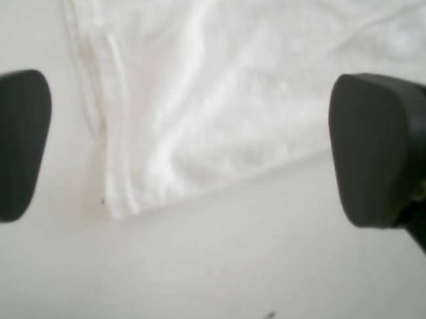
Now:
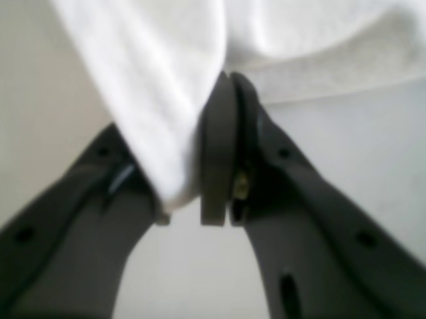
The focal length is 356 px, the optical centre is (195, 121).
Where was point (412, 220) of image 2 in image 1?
out of view
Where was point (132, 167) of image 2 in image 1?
on the gripper
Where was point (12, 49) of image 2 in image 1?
[166, 276]
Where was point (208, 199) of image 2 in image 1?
out of view
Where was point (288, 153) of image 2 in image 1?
on the gripper
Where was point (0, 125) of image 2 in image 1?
out of view
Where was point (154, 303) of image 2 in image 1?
out of view
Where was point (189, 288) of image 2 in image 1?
out of view
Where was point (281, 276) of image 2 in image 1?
on the gripper
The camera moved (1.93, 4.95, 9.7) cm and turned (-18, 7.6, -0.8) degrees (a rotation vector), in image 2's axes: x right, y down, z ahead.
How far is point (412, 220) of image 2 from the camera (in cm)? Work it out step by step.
Match in image 1: out of view, so can't triangulate
Depth by eye ≈ 12.2 cm
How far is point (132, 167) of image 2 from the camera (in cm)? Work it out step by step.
Match in image 1: it moves with the camera, so can't triangulate
Depth by eye ≈ 8.5 cm
